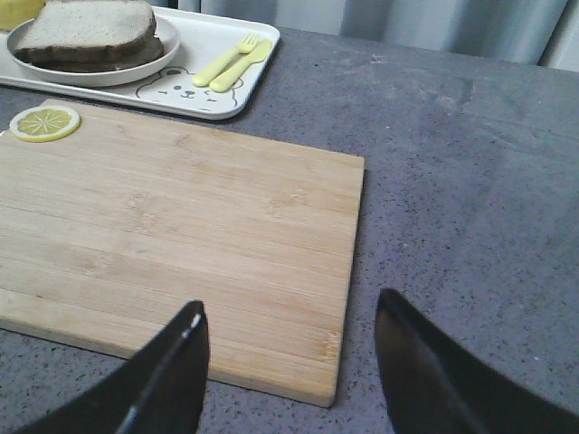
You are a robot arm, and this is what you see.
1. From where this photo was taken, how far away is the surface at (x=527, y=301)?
approx. 33.4 cm
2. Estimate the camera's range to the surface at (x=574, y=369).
approx. 29.6 cm
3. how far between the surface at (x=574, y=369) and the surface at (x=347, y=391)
approx. 15.5 cm
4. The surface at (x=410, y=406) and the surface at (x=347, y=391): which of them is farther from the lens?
the surface at (x=347, y=391)
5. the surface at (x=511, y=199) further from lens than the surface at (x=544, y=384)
yes
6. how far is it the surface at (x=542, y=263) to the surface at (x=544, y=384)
approx. 11.3 cm
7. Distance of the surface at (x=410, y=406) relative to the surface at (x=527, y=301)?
approx. 29.2 cm
